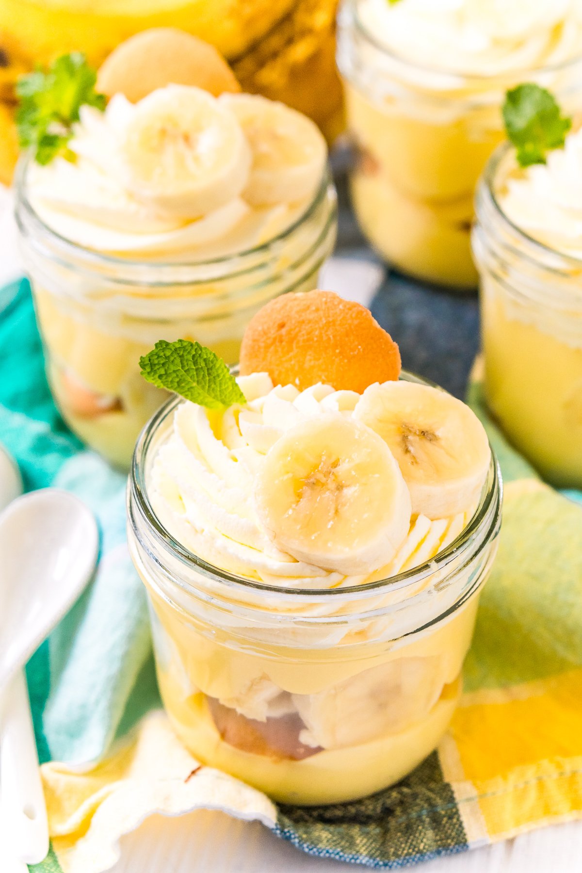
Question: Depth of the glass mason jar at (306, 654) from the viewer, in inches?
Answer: That's 13.2 inches.

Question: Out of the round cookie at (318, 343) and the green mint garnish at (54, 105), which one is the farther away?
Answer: My answer is the green mint garnish.

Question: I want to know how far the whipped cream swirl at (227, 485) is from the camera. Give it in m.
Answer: Maybe 0.350 meters.

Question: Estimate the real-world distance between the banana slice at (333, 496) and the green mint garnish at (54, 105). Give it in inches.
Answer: approx 7.3 inches

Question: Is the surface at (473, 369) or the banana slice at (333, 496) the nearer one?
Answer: The banana slice at (333, 496) is closest.

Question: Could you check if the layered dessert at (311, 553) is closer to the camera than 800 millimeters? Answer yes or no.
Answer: yes

